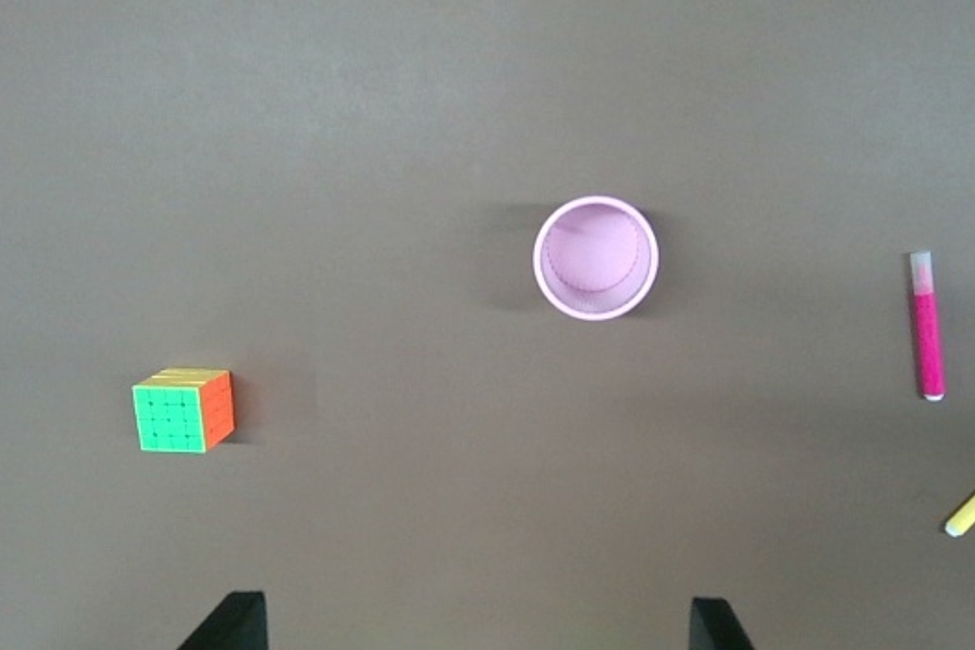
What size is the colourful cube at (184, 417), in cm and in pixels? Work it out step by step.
Physical span ≈ 7.4 cm
Opposite edges: (184, 369), (184, 450)
Span in the image = 450 - 369 = 81 px
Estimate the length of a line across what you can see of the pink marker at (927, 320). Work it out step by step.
Physical span ≈ 12.7 cm
Opposite edges: (922, 253), (934, 400)
Span in the image = √((934 - 922)² + (400 - 253)²) = 147 px
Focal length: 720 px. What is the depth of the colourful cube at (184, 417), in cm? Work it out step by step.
Depth = focal length · physical span / span in the image = 720 · 7.4 / 81 = 65.8 cm
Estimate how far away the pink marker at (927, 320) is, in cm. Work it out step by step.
Depth = focal length · physical span / span in the image = 720 · 12.7 / 147 = 62.2 cm
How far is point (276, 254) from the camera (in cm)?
63.2
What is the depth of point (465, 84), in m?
0.58
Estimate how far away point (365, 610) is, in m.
0.72
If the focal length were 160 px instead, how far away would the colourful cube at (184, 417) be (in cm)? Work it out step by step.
Depth = focal length · physical span / span in the image = 160 · 7.4 / 81 = 14.6 cm
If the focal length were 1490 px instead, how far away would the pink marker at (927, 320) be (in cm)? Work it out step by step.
Depth = focal length · physical span / span in the image = 1490 · 12.7 / 147 = 128.7 cm
